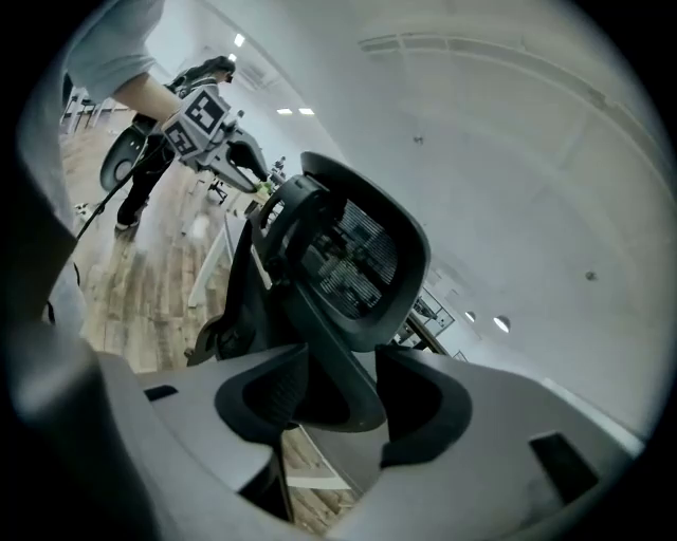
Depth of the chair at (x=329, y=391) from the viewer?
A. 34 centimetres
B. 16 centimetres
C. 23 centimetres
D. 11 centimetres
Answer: B.
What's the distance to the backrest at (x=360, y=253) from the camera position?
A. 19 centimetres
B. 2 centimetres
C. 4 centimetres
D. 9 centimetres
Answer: A.
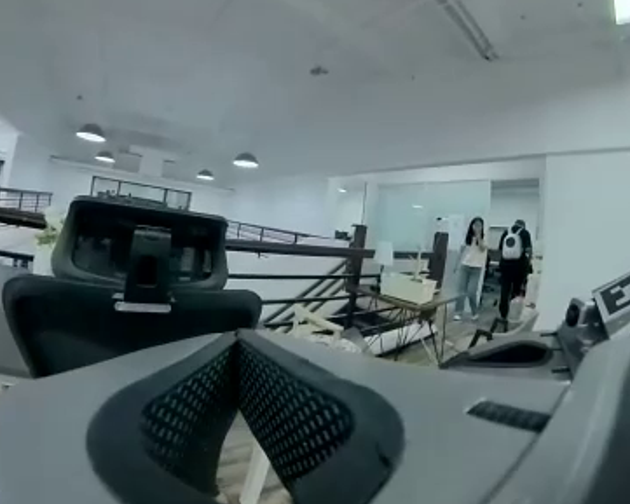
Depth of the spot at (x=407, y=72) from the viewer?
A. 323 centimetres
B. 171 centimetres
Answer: A.
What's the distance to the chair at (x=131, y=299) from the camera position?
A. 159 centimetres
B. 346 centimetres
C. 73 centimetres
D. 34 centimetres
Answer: D.
